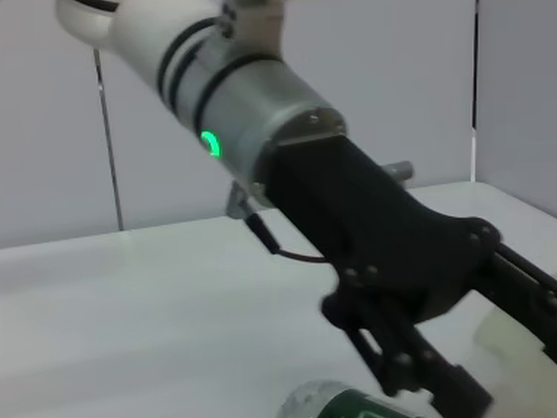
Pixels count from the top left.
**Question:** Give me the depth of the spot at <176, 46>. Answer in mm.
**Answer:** 445

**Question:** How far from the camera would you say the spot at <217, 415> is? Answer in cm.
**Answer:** 56.3

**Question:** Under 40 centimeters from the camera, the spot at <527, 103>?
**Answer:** no

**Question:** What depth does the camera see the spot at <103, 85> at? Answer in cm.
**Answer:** 86.3

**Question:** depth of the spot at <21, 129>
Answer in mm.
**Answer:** 853

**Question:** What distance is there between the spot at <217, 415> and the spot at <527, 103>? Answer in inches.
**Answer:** 19.9

